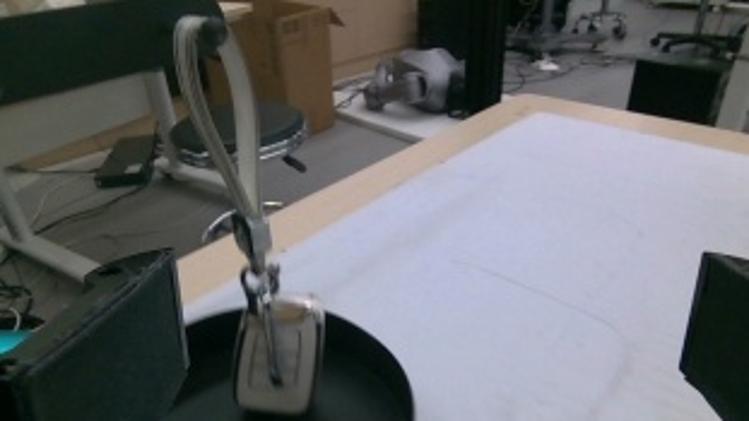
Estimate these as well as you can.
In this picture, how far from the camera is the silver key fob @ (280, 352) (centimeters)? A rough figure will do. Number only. 26
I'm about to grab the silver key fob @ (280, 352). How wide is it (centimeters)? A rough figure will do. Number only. 4
